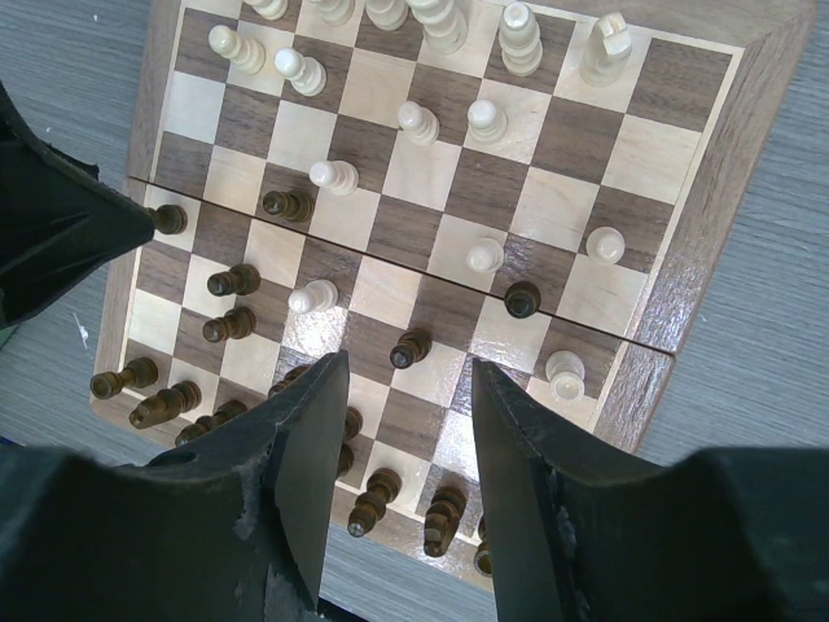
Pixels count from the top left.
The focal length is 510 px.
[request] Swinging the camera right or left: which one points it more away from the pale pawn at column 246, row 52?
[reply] right
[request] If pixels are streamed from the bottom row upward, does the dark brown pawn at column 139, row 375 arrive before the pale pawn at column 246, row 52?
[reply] yes
